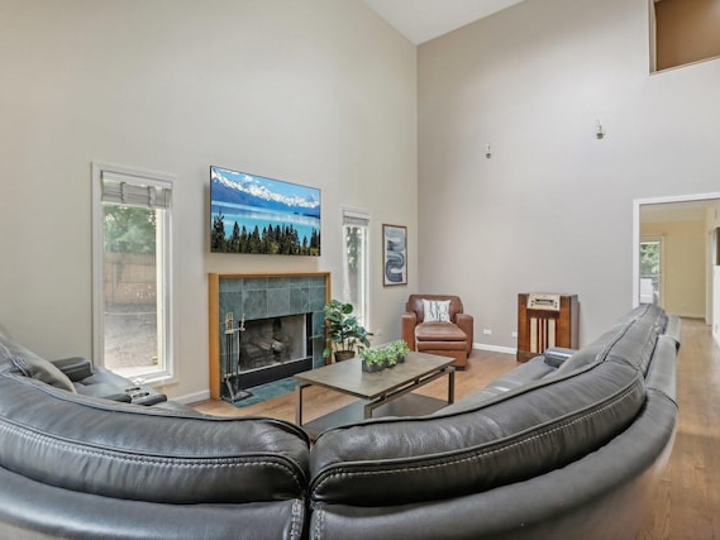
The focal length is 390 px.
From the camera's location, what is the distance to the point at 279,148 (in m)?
4.29

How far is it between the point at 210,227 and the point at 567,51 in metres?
5.03

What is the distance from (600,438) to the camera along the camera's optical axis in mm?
857

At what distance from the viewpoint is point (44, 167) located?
8.89 feet

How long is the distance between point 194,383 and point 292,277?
146 cm

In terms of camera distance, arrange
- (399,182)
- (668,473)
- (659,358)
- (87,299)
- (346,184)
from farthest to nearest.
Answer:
(399,182) > (346,184) > (87,299) > (668,473) > (659,358)

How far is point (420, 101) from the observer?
21.1ft

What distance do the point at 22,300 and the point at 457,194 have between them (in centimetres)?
527

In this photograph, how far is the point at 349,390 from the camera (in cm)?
261

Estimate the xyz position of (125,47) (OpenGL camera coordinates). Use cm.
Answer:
(-185, 176, -309)

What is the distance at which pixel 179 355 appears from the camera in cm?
345

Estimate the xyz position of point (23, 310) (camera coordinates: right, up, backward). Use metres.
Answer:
(-2.25, -0.27, -2.63)

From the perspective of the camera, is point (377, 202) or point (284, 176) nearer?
point (284, 176)

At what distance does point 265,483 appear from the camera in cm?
66

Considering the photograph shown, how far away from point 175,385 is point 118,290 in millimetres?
950

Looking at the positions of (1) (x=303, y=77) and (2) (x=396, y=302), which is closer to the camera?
(1) (x=303, y=77)

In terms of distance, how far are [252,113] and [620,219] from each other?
4.49m

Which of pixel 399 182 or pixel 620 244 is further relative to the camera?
pixel 399 182

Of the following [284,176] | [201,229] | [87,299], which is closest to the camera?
[87,299]

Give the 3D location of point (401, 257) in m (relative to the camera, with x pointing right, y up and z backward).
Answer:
(0.67, 0.20, -6.13)

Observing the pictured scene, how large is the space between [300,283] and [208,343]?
1197 millimetres

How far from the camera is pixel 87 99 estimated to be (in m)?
2.89

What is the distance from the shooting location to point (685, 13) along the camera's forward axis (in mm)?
5007
